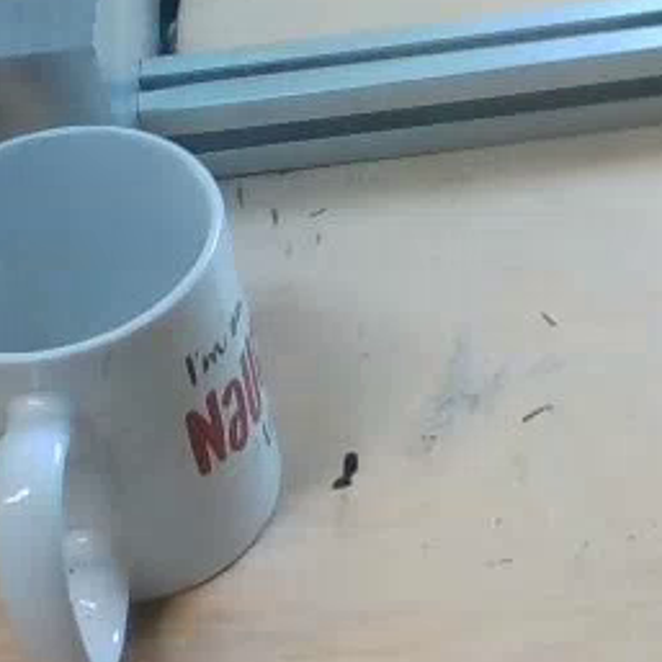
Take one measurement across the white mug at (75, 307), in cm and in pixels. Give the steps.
Actual size ≈ 12.0 cm
Edge pixels: (10, 142), (185, 585)
Apparent size = √((185 - 10)² + (585 - 142)²) = 476 px
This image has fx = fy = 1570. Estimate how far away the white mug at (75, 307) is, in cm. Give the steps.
Distance = focal length · actual size / apparent size = 1570 · 12.0 / 476 = 39.6 cm
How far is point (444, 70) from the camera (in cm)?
49.0
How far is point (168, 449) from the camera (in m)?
0.37
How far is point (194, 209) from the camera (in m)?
0.38
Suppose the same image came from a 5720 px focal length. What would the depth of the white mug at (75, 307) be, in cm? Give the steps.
Distance = focal length · actual size / apparent size = 5720 · 12.0 / 476 = 144.2 cm
